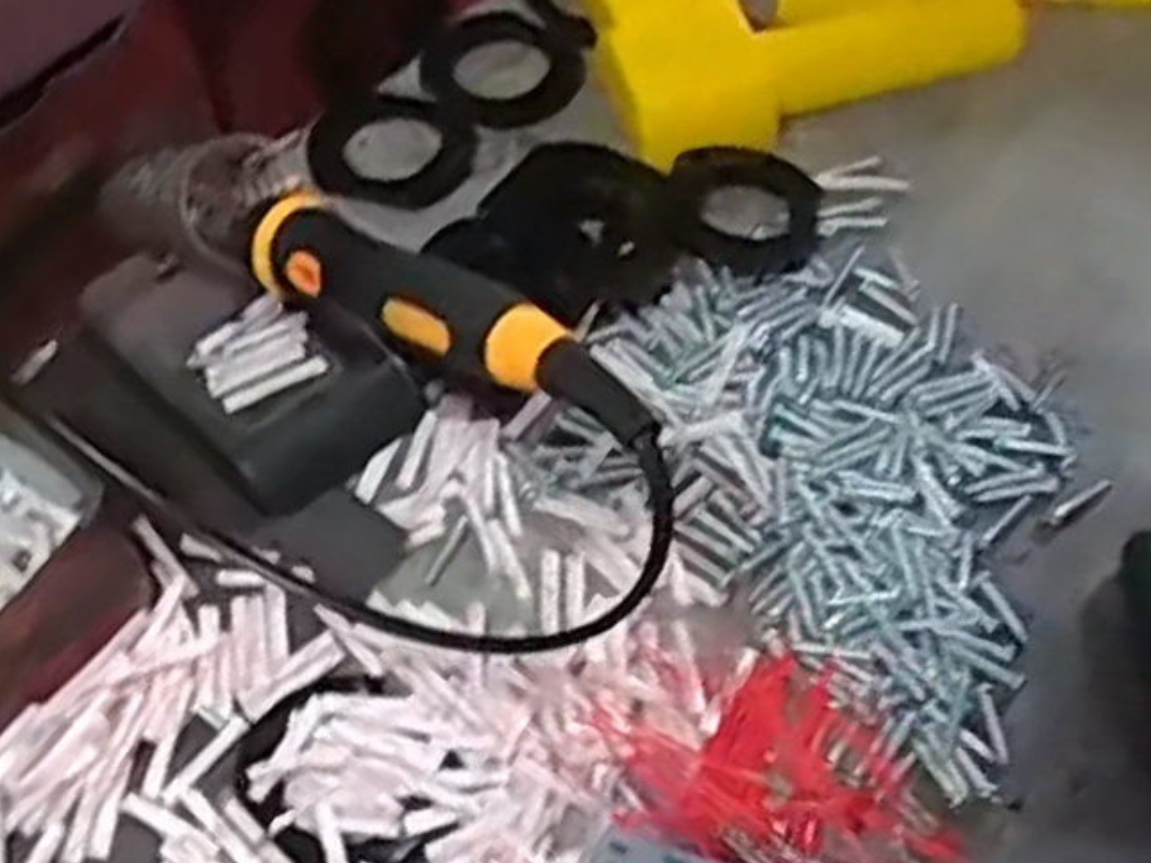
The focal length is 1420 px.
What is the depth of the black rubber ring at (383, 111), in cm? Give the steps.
Edge pixels: (306, 148), (477, 148)
Physical size ≈ 5.9 cm
Size in the image = 477 - 306 = 171 px
Distance from the camera = focal length × physical size / size in the image = 1420 × 5.9 / 171 = 49.0 cm
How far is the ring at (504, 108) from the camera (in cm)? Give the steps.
Edge pixels: (418, 69), (586, 69)
Physical size ≈ 6.0 cm
Size in the image = 586 - 418 = 168 px
Distance from the camera = focal length × physical size / size in the image = 1420 × 6.0 / 168 = 50.7 cm
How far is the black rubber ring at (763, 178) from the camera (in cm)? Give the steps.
Edge pixels: (668, 195), (824, 195)
Physical size ≈ 5.1 cm
Size in the image = 824 - 668 = 156 px
Distance from the camera = focal length × physical size / size in the image = 1420 × 5.1 / 156 = 46.4 cm
